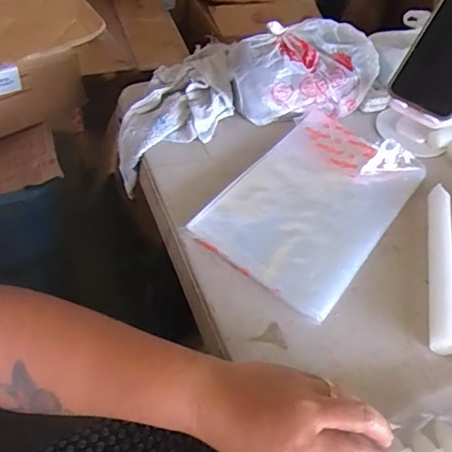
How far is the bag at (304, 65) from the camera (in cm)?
60.3
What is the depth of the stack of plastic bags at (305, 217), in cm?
51.5
